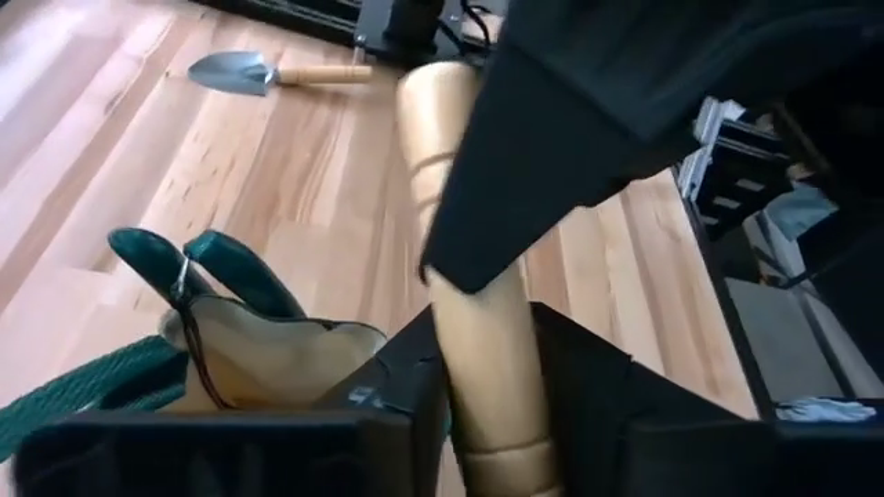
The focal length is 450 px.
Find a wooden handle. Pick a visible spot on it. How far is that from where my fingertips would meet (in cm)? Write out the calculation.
Where the fingertips would meet: at (486, 330), depth ≈ 11.0 cm
Wooden handle: at (318, 75), depth ≈ 43.4 cm
Ahead = object depth - fingertip depth = 43.4 - 11.0 = 32.4 cm
Right of the fingertips ≈ -13.3 cm
Down from the fingertips ≈ -19.2 cm
Straight-line distance = √(ahead² + right² + down²) = √(32.4² + (-13.3)² + (-19.2)²) = 39.9 cm
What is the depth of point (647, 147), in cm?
6.4
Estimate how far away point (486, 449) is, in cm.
8.3
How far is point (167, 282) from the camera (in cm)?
15.0
